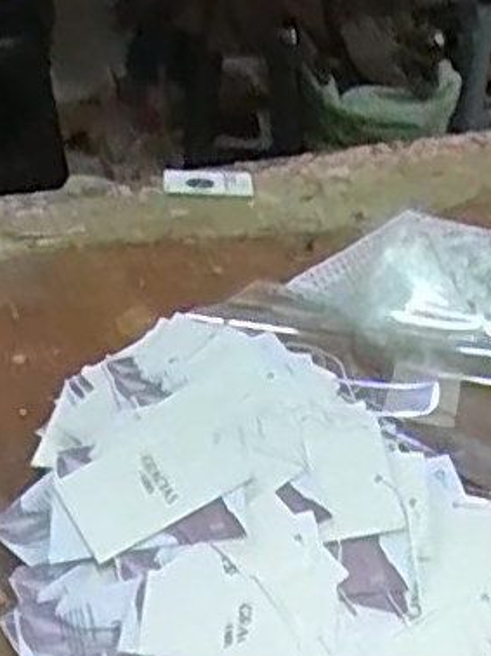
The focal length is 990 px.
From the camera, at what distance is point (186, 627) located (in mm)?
445

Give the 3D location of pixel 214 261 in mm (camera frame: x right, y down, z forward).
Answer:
(-28, -59, 894)

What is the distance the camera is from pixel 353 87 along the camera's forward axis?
2.807m

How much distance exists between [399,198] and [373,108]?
1.943m

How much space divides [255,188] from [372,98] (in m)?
1.957

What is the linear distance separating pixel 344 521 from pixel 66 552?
14.0 centimetres

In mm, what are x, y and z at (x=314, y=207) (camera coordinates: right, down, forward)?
(69, -118, 991)

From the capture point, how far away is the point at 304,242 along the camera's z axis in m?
0.944

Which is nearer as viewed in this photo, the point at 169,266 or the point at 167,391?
the point at 167,391

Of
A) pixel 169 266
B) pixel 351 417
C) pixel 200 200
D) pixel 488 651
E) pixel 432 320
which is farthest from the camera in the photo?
pixel 200 200

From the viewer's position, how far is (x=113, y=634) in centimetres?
45.0

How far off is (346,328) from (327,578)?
0.328 metres

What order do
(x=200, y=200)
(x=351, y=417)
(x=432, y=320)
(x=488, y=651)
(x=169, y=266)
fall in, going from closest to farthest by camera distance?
1. (x=488, y=651)
2. (x=351, y=417)
3. (x=432, y=320)
4. (x=169, y=266)
5. (x=200, y=200)

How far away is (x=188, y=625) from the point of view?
446mm

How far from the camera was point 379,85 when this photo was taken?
9.300ft

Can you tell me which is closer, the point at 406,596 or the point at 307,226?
the point at 406,596

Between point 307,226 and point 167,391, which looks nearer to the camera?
point 167,391

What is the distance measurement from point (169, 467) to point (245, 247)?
0.442 meters

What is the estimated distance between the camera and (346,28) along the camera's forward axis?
2.825 meters

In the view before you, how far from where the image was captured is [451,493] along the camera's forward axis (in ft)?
1.646

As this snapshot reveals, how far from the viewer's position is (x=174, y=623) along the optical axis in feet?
1.471

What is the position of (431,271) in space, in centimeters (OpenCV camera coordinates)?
(14.7, -4.4, 78.9)

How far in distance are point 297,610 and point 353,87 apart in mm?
2496
